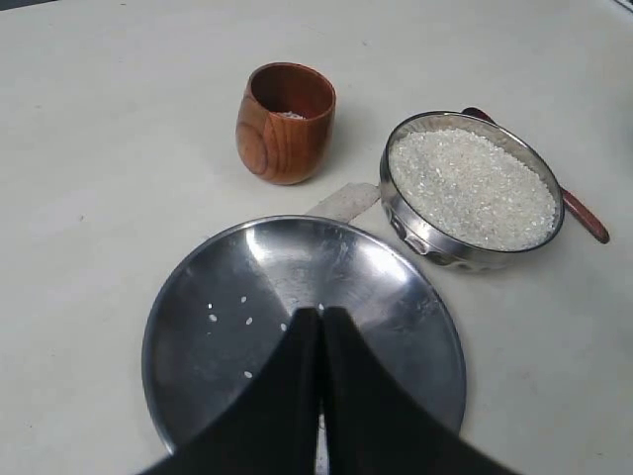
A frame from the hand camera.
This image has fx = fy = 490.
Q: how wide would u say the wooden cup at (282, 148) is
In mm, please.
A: approx. 69 mm
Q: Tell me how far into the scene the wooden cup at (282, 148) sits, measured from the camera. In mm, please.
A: approx. 354 mm
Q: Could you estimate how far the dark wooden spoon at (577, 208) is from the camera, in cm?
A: approx. 44.5 cm
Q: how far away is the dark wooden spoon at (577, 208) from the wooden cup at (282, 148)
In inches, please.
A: approx. 11.0 in
